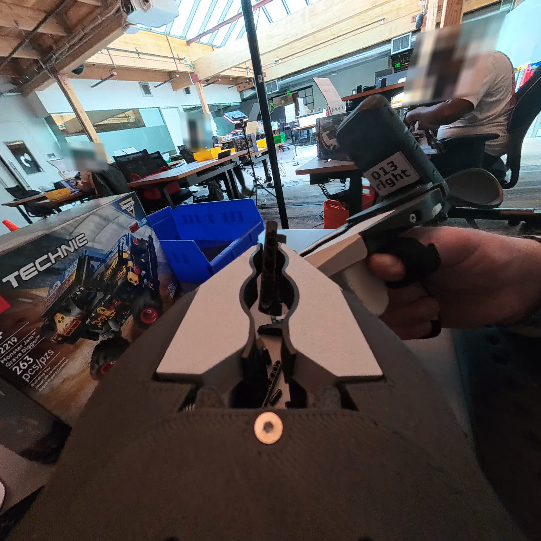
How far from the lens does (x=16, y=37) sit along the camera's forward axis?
4.015 metres

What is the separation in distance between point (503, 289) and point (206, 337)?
0.211 meters

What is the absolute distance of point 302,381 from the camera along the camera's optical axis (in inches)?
2.83

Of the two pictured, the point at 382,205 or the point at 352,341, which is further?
the point at 382,205

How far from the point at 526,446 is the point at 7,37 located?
7.405m

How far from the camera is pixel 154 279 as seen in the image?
0.359 meters

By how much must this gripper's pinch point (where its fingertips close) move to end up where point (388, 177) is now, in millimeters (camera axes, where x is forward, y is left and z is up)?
(53, -106, 68)

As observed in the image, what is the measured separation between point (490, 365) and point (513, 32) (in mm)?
6305

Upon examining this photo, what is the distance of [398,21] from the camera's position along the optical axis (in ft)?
15.460

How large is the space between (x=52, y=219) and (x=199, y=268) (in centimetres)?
20.1

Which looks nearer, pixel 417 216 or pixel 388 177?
pixel 417 216

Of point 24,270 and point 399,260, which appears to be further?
point 24,270

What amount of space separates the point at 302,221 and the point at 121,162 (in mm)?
2148

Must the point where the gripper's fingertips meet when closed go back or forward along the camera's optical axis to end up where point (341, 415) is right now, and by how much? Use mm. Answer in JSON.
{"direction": "back", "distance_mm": 101}

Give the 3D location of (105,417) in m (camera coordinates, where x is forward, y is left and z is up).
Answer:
(0.055, 0.040, -0.035)

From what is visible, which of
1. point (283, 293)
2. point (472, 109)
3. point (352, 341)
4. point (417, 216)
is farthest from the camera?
point (472, 109)

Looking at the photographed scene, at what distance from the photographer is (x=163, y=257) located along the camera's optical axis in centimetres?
39.2

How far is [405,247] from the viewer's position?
14.9 cm

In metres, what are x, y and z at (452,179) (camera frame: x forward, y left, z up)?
(0.369, -0.296, 0.149)

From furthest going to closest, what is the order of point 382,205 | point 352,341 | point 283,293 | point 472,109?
point 472,109
point 382,205
point 283,293
point 352,341

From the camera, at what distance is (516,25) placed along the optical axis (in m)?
3.537

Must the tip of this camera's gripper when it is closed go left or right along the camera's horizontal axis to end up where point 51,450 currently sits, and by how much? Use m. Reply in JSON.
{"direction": "left", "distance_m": 0.210}

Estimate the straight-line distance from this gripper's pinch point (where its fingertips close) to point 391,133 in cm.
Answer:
13.5

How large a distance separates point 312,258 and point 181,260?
0.331m

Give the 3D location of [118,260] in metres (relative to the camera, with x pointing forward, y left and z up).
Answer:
(0.289, 0.193, 0.013)

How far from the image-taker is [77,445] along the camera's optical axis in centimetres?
5.0

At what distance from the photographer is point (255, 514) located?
0.038 meters
